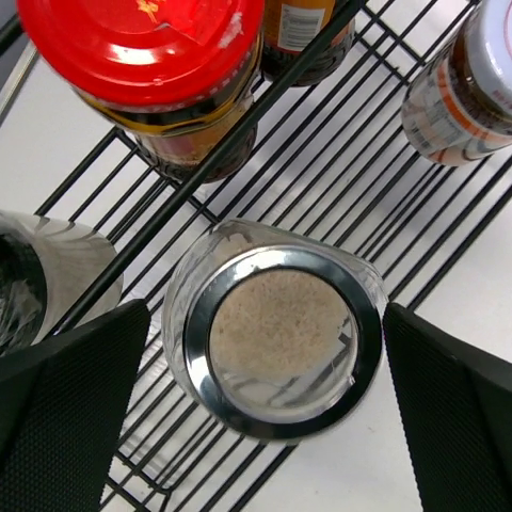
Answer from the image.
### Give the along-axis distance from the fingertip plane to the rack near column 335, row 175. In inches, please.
8.9

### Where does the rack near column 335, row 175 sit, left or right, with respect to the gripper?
right

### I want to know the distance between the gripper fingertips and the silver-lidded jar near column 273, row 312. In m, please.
0.010

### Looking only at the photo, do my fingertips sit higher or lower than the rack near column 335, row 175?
lower

